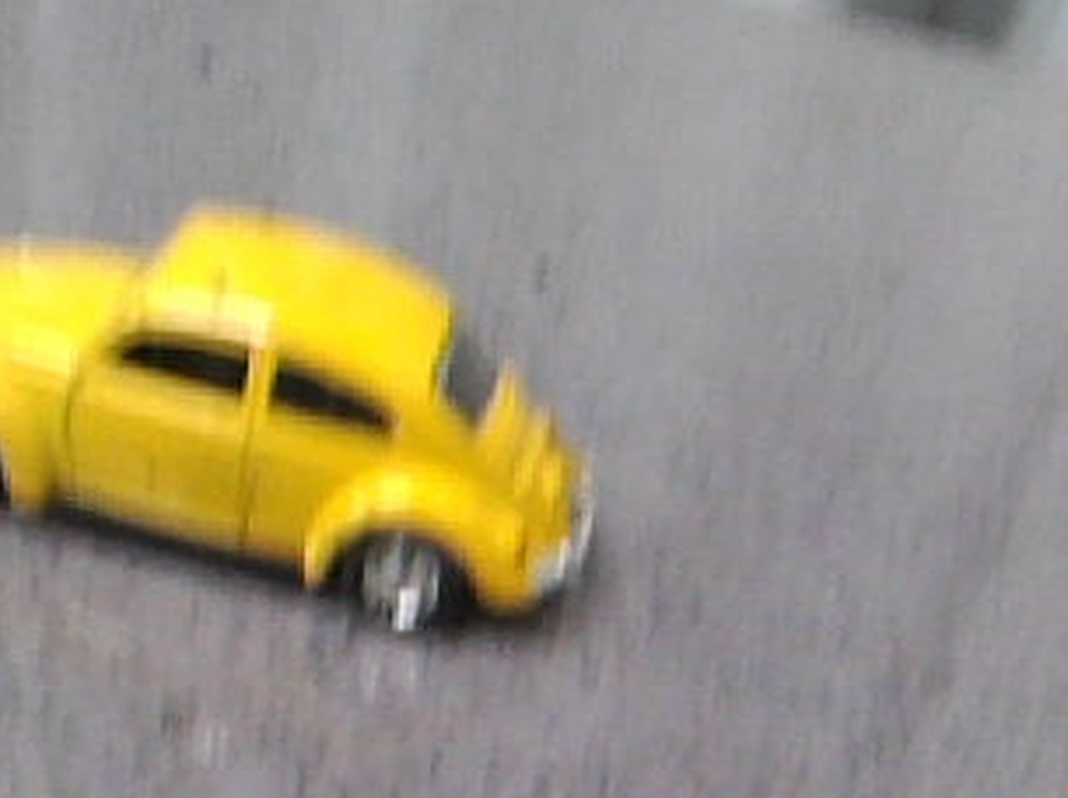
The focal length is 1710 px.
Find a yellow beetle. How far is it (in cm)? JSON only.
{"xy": [260, 390], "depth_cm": 24.2}
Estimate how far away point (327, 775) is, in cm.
22.2
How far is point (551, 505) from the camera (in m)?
0.258
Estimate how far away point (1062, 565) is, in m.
0.314
